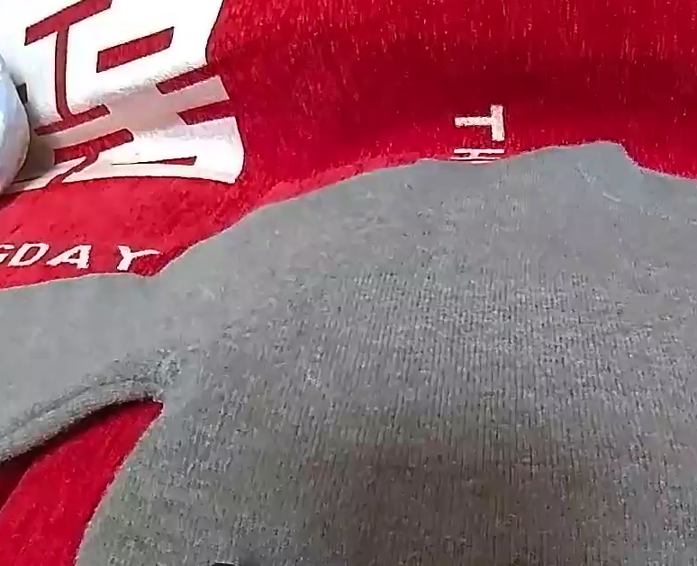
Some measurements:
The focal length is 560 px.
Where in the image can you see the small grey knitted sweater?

(526, 355)

